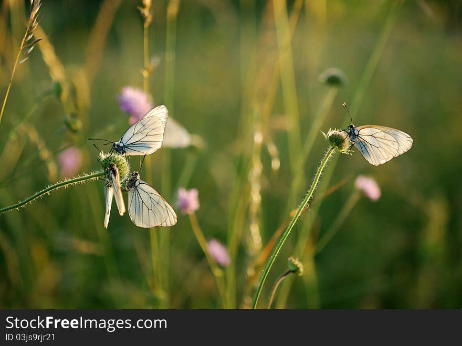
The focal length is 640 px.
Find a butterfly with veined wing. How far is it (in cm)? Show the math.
Position in the image: (378, 142)
Opposite edges: (344, 130), (408, 149)
Apparent size = sqrt((408 - 344)**2 + (149 - 130)**2) = 67 px
Actual size ~ 3.7 cm
Distance from the camera = focal length * actual size / apparent size = 640 * 3.7 / 67 = 35.3 cm
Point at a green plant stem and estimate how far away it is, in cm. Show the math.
Position in the image: (293, 222)
Opposite edges: (252, 307), (333, 147)
Apparent size = sqrt((333 - 252)**2 + (307 - 147)**2) = 179 px
Actual size ~ 8.9 cm
Distance from the camera = focal length * actual size / apparent size = 640 * 8.9 / 179 = 31.8 cm
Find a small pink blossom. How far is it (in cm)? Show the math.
Position in the image: (134, 103)
Opposite edges: (122, 88), (144, 114)
Apparent size = sqrt((144 - 122)**2 + (114 - 88)**2) = 34 px
Actual size ~ 2.2 cm
Distance from the camera = focal length * actual size / apparent size = 640 * 2.2 / 34 = 41.4 cm
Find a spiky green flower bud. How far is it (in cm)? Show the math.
Position in the image: (117, 162)
Opposite edges: (100, 153), (129, 173)
Apparent size = sqrt((129 - 100)**2 + (173 - 153)**2) = 35 px
Actual size ~ 1.9 cm
Distance from the camera = focal length * actual size / apparent size = 640 * 1.9 / 35 = 34.7 cm
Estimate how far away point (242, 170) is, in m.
0.488
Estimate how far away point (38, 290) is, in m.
0.538
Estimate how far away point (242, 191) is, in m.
0.478
